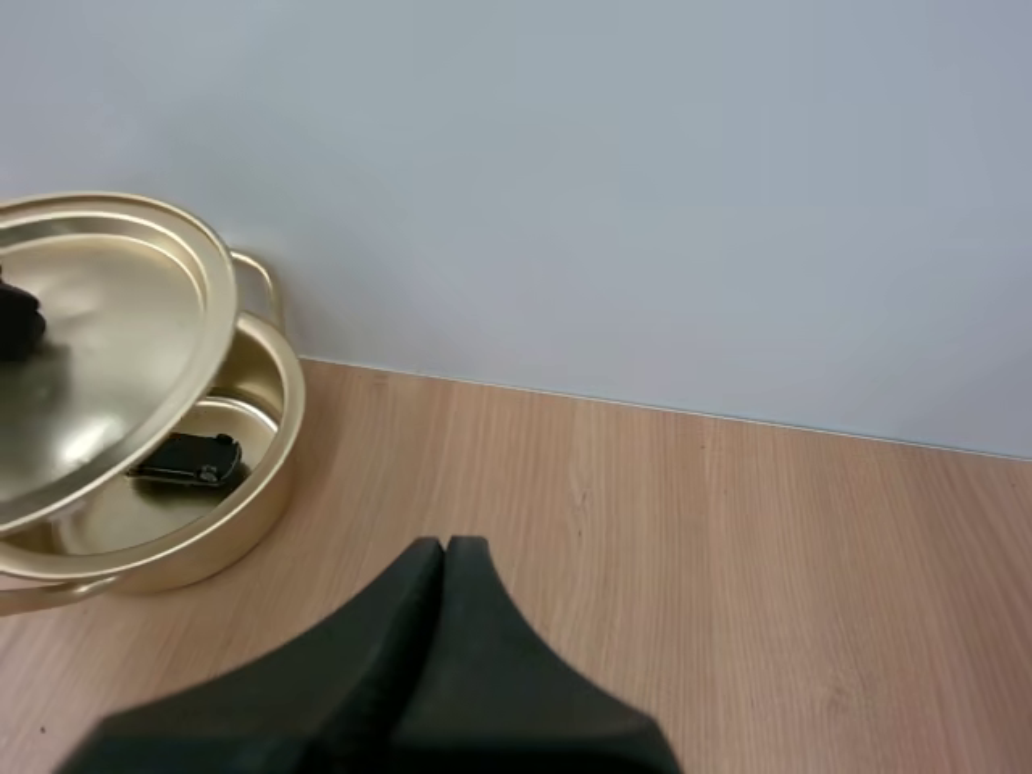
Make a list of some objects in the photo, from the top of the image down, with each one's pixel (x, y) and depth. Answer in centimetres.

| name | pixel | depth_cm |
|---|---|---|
| gold pot lid | [137, 297] | 25.8 |
| gold metal pot | [121, 534] | 33.0 |

